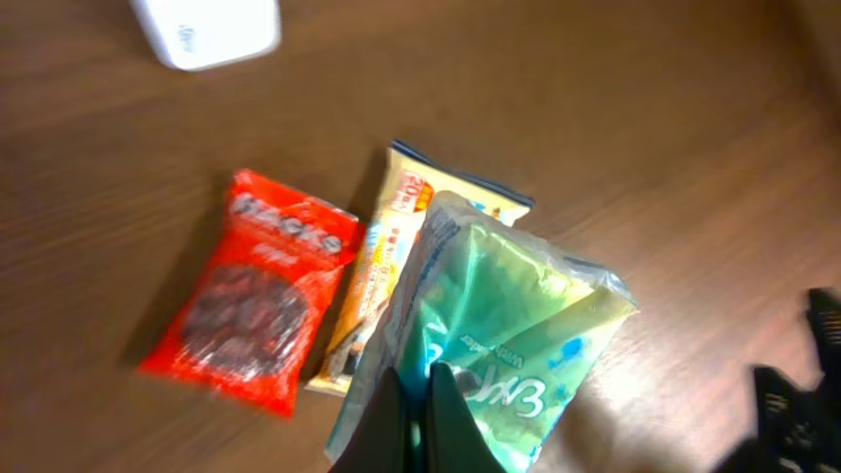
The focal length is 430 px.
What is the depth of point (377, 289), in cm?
35.1
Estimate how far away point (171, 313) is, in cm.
32.9
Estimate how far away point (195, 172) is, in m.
0.349
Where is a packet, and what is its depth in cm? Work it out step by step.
Pixel: (241, 334)
Edge pixels: (217, 388), (295, 190)
Apparent size = √((295 − 217)² + (388 − 190)²) = 213 px
Physical size ≈ 16.2 cm
Depth = focal length × physical size ÷ apparent size = 430 × 16.2 ÷ 213 = 32.7 cm
